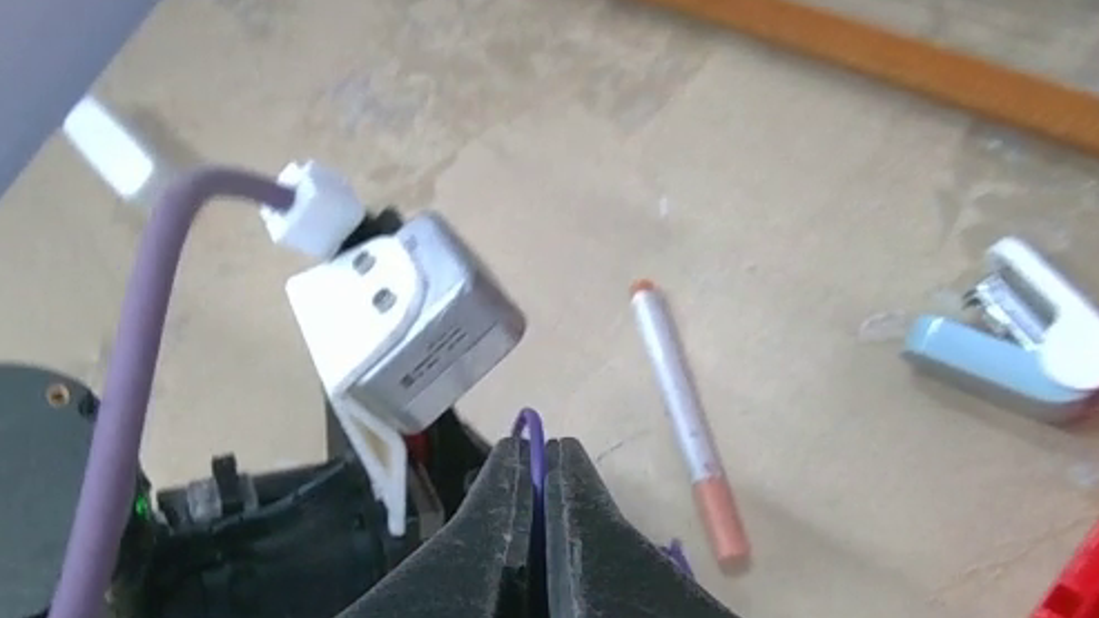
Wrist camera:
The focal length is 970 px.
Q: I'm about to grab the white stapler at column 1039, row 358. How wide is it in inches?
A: 2 inches
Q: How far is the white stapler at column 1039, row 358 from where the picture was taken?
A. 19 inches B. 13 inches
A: B
